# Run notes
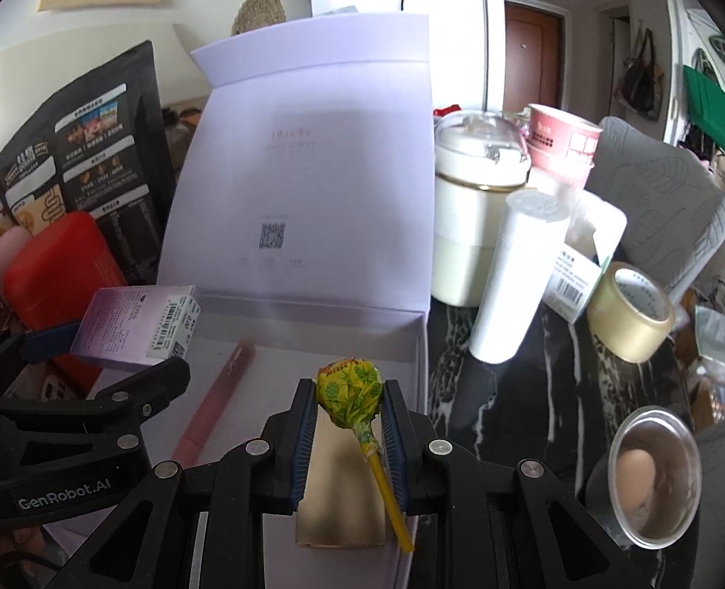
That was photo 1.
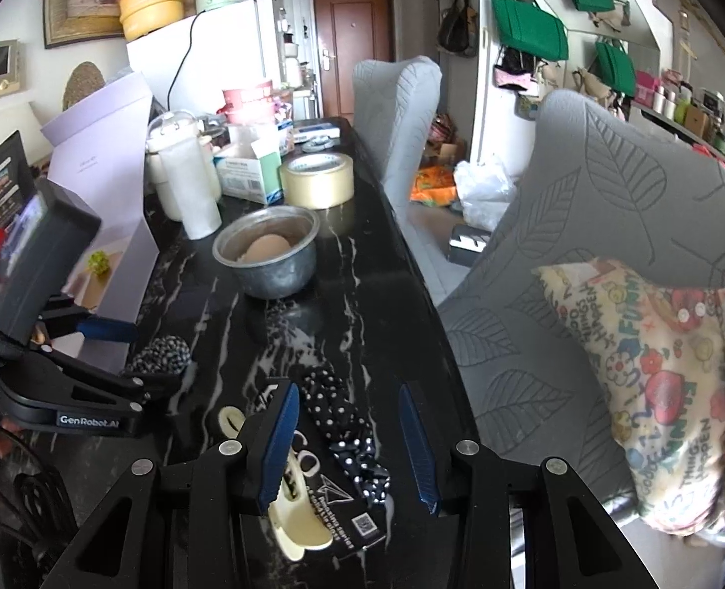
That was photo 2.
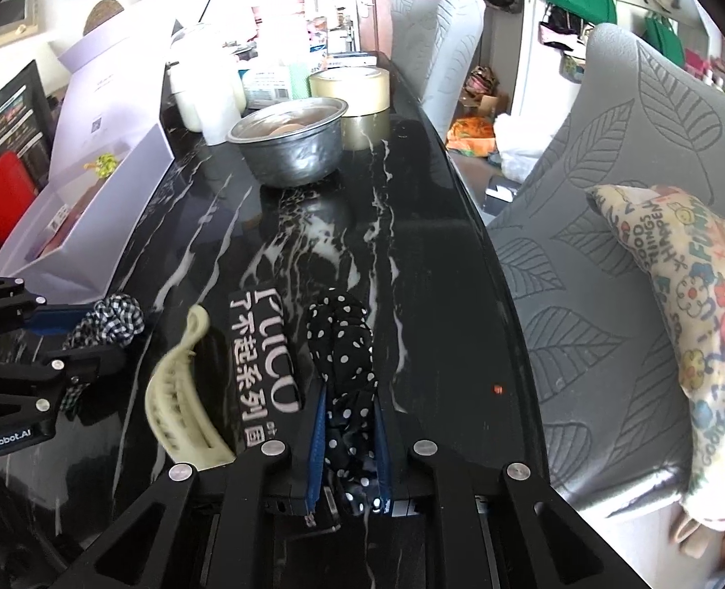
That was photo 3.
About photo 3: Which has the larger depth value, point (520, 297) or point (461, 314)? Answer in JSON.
{"answer": "point (520, 297)"}
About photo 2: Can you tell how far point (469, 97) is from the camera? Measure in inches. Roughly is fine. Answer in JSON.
{"answer_in": 61}
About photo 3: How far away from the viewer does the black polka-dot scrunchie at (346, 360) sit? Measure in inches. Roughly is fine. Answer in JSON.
{"answer_in": 4}
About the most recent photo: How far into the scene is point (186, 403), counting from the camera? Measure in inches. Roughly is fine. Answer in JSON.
{"answer_in": 4}
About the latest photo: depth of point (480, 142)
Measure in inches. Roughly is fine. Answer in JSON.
{"answer_in": 60}
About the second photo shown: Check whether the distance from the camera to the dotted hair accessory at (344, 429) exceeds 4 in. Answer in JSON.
{"answer": true}
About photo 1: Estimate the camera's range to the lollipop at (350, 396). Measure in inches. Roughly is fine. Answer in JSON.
{"answer_in": 4}
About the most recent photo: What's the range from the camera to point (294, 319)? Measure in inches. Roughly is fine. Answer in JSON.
{"answer_in": 6}
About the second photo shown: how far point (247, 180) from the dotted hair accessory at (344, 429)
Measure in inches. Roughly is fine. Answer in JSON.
{"answer_in": 15}
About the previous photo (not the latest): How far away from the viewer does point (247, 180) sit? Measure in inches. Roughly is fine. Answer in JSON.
{"answer_in": 16}
